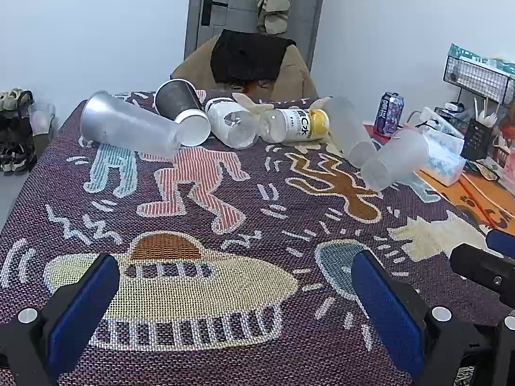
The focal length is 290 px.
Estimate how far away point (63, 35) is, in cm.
144.5
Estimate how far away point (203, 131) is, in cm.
48.0
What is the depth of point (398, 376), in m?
0.17
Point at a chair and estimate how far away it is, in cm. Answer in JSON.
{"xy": [297, 79], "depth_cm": 102.1}
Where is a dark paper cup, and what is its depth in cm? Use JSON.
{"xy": [181, 110], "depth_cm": 46.4}
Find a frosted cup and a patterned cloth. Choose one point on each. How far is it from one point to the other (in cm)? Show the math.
Frosted cup: pixel (127, 131), depth ≈ 41.4 cm
Patterned cloth: pixel (234, 367), depth ≈ 17.9 cm
Difference across the image ≈ 26.0 cm
Depth difference = 41.4 − 17.9 = 23.5 cm
Total distance = √(difference across the image² + depth difference²) = √(26.0² + 23.5²) = 35.0 cm
